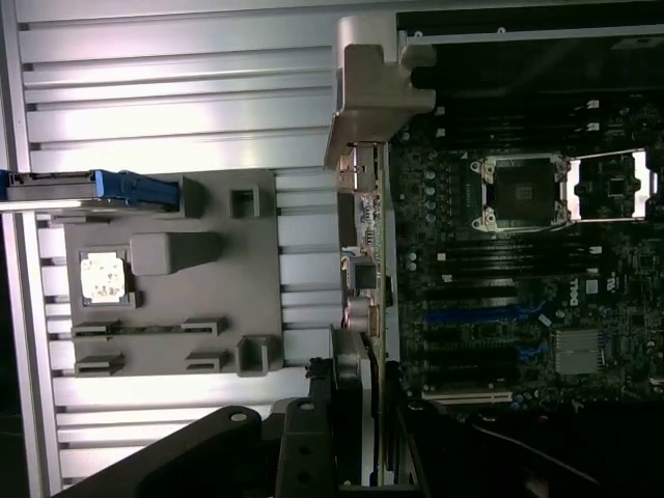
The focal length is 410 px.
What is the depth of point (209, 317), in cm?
42.1
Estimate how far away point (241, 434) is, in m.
0.093
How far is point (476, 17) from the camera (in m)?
0.241
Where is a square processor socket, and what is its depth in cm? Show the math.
Pixel: (522, 184)
Endpoints: (482, 193), (564, 191)
Apparent size = √((564 - 482)² + (193 - 191)²) = 82 px
Real size ≈ 7.9 cm
Depth = focal length × real size / apparent size = 410 × 7.9 / 82 = 39.5 cm
